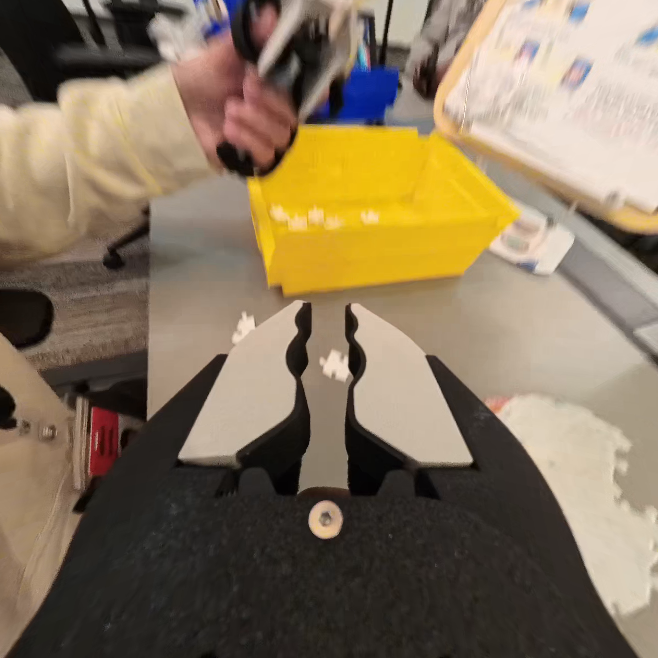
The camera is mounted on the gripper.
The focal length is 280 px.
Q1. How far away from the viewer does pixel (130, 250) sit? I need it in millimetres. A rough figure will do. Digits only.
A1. 1264

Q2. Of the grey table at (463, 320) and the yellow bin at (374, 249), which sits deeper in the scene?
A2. grey table

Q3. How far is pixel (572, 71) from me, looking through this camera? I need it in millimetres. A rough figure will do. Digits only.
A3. 315

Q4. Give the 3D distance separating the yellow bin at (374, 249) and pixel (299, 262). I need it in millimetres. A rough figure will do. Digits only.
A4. 83

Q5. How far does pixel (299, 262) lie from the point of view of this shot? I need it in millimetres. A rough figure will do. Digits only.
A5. 291

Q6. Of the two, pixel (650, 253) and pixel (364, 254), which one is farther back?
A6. pixel (650, 253)

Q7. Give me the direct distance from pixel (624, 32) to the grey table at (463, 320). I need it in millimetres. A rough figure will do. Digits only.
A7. 338

